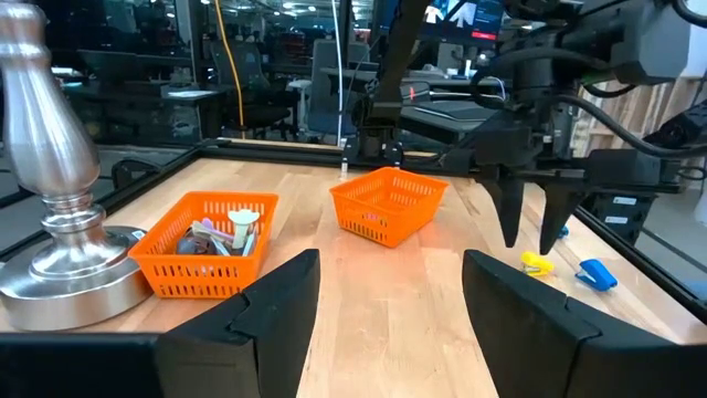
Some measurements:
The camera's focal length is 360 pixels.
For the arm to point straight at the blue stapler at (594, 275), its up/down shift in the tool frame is 16.7 cm down.
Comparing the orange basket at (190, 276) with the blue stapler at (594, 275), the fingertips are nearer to the orange basket.
